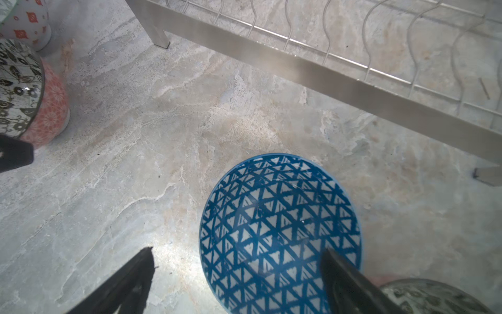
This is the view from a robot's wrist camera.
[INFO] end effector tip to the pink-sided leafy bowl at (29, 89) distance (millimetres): 312
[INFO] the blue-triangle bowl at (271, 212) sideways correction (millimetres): right: 35
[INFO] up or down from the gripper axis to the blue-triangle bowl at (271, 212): down
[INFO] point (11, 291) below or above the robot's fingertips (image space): below
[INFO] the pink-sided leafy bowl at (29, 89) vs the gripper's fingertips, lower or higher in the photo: higher
